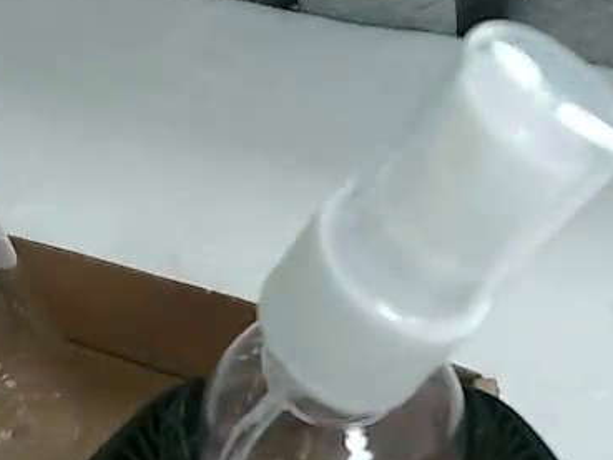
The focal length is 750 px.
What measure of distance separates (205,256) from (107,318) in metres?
0.05

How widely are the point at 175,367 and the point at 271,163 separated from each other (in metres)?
0.10

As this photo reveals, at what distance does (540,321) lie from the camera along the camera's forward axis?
246mm

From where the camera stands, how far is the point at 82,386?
238mm

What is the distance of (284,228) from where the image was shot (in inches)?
10.83

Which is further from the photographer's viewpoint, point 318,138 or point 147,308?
point 318,138

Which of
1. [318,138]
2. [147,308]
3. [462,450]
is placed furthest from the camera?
[318,138]

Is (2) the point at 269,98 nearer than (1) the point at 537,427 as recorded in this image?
No

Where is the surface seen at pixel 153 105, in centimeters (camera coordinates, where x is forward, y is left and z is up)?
(32.0, 6.4, 5.2)

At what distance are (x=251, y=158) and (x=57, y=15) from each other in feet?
0.44

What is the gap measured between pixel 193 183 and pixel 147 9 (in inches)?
4.39

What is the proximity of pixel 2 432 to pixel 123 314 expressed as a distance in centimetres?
5.4

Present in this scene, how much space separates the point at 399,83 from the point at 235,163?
78mm

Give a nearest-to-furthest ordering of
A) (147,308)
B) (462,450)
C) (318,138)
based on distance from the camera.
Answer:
(462,450) < (147,308) < (318,138)

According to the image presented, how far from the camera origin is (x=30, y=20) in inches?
14.19

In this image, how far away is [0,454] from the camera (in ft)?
0.73

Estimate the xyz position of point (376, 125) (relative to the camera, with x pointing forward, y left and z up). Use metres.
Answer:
(0.305, -0.028, 0.042)

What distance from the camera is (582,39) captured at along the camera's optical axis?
299mm

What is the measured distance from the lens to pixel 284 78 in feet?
1.07

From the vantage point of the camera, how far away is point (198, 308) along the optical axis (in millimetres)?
207

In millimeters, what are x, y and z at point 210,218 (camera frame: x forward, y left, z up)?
(280, 36, 4)

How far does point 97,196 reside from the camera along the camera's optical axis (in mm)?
290

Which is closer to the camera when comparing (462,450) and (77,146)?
(462,450)
